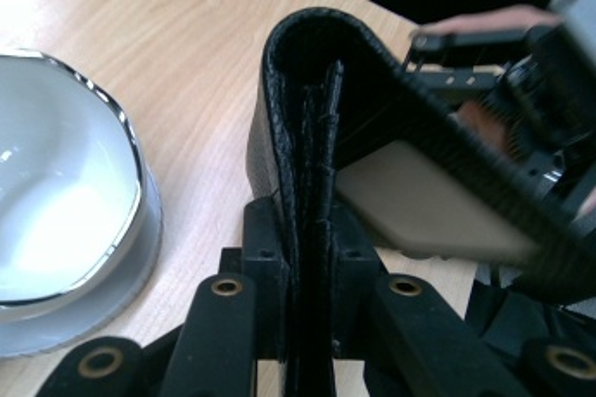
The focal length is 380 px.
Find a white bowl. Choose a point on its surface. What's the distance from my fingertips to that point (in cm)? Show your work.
Where the fingertips would meet: at (287, 232), depth ≈ 11.4 cm
White bowl: at (19, 173), depth ≈ 24.7 cm
Forward = object depth − fingertip depth = 24.7 − 11.4 = 13.3 cm
Right of the fingertips ≈ -16.6 cm
Down from the fingertips ≈ -3.0 cm
Total distance = √(forward² + right² + down²) = √(13.3² + (-16.6)² + (-3.0)²) = 21.5 cm
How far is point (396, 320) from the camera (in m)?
0.063
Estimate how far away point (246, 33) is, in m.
0.364
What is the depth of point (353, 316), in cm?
8.1
